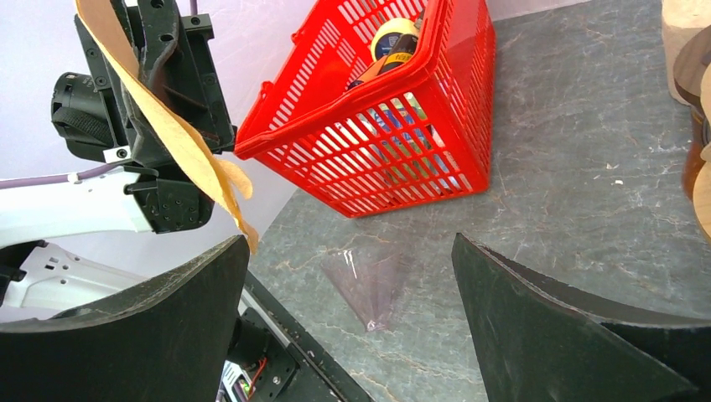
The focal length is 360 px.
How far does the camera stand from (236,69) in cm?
76.3

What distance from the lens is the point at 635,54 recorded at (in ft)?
1.566

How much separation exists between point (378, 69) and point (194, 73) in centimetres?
50.9

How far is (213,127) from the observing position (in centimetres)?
23.1

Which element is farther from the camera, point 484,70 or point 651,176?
point 484,70

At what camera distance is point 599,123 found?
1.477 ft

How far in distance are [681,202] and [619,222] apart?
0.053 metres

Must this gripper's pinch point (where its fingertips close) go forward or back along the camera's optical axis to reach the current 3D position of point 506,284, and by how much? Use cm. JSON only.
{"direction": "back", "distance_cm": 5.1}

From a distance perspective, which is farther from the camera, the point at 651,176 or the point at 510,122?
the point at 510,122

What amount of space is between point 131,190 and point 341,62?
530 mm

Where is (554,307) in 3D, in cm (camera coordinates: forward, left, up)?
(7.6, -4.3, -2.3)

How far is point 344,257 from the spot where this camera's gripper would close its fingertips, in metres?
0.456

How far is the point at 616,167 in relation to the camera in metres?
0.405

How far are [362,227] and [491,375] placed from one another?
1.664 feet

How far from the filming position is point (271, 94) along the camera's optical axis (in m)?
0.579

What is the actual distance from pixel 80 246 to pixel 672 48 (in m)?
0.918

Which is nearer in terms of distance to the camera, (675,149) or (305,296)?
(675,149)

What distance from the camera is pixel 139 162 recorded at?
21.6 cm

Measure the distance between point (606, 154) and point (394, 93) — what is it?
0.272m

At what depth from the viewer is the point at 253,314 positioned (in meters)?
0.656

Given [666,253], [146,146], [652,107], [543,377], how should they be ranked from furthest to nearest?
[652,107]
[666,253]
[146,146]
[543,377]

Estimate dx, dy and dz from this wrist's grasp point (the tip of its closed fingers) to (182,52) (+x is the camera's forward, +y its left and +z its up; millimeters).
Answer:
(78, 107, 112)

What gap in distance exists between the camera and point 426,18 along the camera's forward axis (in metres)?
0.360

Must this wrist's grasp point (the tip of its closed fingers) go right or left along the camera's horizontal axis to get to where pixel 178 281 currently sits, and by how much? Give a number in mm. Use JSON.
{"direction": "left", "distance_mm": 45}

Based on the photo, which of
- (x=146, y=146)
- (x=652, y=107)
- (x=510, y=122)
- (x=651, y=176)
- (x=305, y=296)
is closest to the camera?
(x=146, y=146)

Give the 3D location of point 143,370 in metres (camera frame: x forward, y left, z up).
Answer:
(0.076, 0.045, -0.036)

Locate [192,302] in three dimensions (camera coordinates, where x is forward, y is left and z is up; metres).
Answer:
(0.098, 0.044, -0.028)
